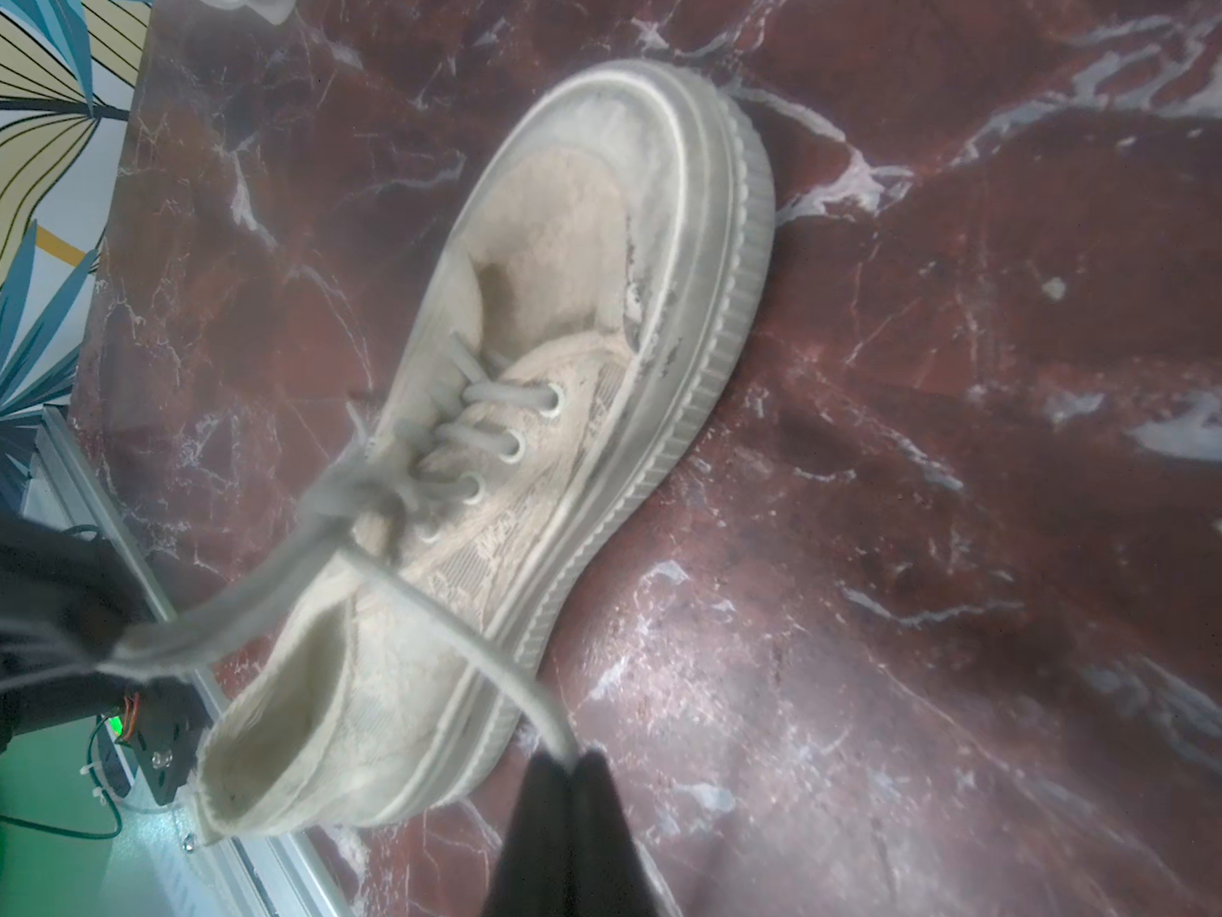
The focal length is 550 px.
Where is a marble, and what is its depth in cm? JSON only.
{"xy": [950, 658], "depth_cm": 13.5}
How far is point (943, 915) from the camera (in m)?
0.134
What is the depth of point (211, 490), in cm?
34.9
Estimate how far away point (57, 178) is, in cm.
48.0
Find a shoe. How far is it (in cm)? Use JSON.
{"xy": [571, 350], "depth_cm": 14.2}
